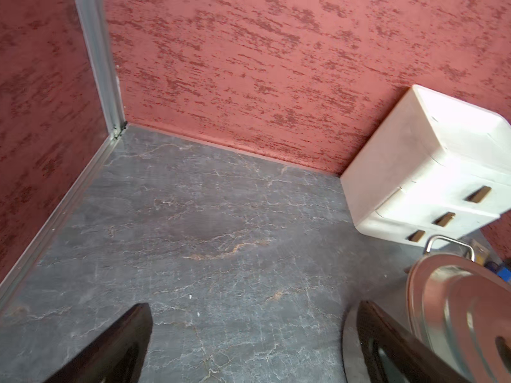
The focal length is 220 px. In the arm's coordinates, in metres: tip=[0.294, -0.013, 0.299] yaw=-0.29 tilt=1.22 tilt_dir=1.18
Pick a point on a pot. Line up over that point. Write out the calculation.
Pot: pixel (451, 326)
Going straight down, the gripper lands at: (198, 370)
Offset right in the picture ≈ 0.272 m
Offset up in the picture ≈ 0.031 m
Picture right, in the arm's axes = (cos(yaw), sin(yaw)) = (cos(-0.29), sin(-0.29)) = (0.958, -0.286)
Picture up, in the arm's axes = (-sin(yaw), cos(yaw)) = (0.286, 0.958)
Move = offset right × picture right + offset up × picture up = 0.272 × (0.958, -0.286) + 0.031 × (0.286, 0.958) = (0.269, -0.048) m
Goal = tip + move = (0.294, -0.013) + (0.269, -0.048) = (0.563, -0.061) m
Distance to move = √(0.269² + (-0.048)²) = 0.273 m
Lined up to begin with (within 0.02 m)? 0.273 ≥ 0.02, so no
